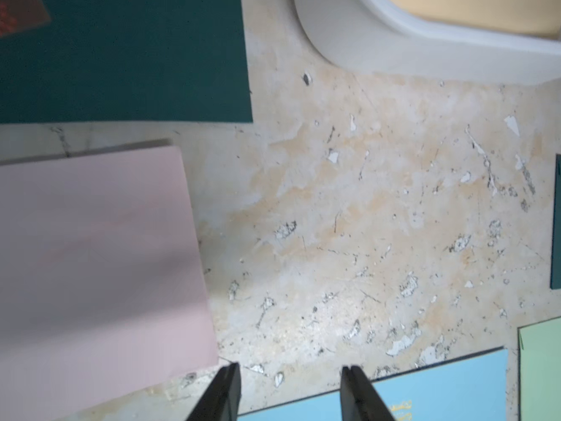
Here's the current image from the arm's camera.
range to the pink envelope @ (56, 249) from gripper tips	126 mm
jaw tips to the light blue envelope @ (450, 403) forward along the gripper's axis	69 mm
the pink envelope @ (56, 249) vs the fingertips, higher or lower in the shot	higher
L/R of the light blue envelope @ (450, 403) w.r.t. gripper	right
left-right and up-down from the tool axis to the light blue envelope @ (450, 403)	right by 117 mm and down by 125 mm
